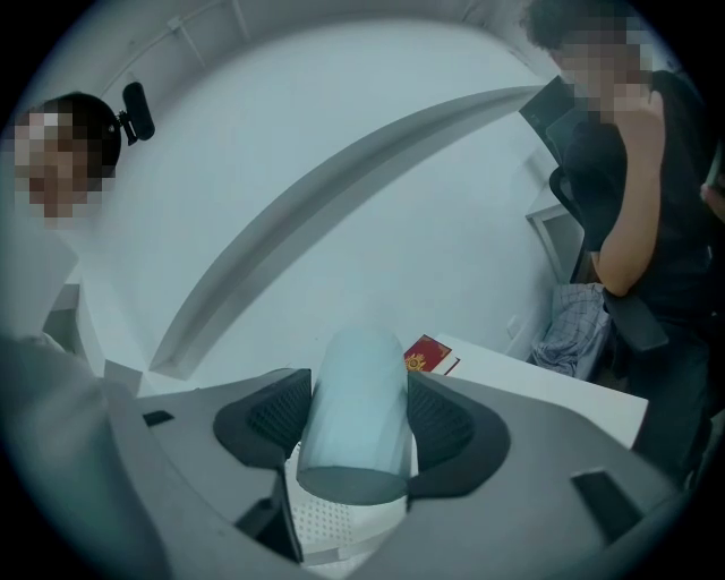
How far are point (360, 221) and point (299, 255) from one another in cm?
28.8

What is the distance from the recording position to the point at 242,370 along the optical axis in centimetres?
65.3

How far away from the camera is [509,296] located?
2.385 ft

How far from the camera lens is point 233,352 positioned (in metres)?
0.651

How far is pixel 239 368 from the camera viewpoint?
652 mm

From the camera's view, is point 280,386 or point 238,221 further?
point 238,221

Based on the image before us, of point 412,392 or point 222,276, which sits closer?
point 412,392

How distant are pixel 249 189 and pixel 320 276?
42.1 cm

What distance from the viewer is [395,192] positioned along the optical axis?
697 mm

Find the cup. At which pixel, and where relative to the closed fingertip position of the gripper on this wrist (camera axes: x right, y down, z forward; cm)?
[359,415], offset (0.6, 2.1, -2.1)

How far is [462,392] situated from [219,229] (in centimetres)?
73.7

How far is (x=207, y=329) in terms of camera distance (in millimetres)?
641

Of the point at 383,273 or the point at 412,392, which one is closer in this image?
the point at 412,392

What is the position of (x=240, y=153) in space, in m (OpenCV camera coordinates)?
(-0.482, -0.529, 0.493)

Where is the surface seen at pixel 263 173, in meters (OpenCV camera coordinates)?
(-0.356, -0.406, 0.503)

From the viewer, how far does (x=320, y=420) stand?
0.290 feet

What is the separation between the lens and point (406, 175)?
701 millimetres

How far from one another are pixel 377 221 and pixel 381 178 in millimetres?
214
